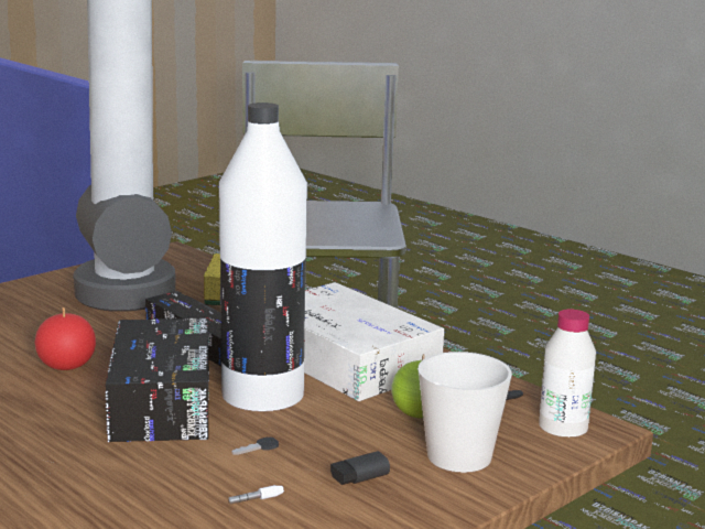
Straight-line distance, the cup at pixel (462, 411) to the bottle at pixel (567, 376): 0.5 feet.
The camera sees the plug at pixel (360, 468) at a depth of 3.4 feet.
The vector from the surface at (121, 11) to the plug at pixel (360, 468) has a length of 2.1 feet.
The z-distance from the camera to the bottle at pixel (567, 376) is 3.7 feet.
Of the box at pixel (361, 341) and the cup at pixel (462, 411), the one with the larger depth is the box.
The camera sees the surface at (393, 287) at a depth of 9.4 feet.
